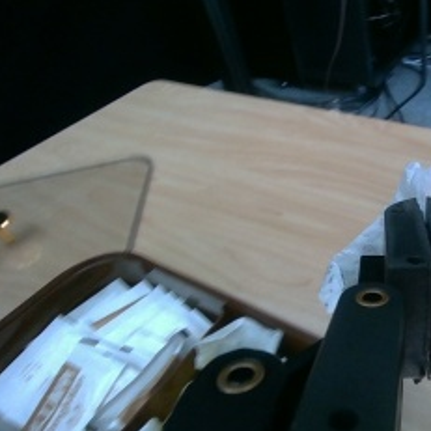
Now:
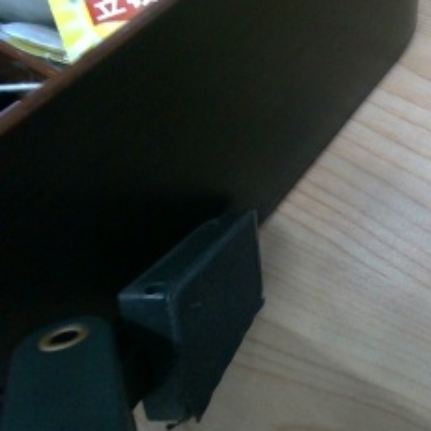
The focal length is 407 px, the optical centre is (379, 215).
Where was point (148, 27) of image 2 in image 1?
on the gripper
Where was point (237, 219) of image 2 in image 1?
on the gripper
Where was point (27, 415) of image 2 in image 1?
on the gripper
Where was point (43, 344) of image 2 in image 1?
on the gripper
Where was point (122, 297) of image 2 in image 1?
on the gripper
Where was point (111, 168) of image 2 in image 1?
on the gripper
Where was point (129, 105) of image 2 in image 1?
on the gripper
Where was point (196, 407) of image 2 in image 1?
on the gripper
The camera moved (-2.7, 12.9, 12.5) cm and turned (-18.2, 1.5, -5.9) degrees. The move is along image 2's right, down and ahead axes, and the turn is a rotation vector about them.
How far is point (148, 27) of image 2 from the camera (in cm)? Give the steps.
Same point in image 1: it moves with the camera, so can't triangulate
Estimated depth ≈ 5.6 cm
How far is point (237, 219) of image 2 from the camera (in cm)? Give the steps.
Same point in image 1: it moves with the camera, so can't triangulate
Estimated depth ≈ 7.9 cm
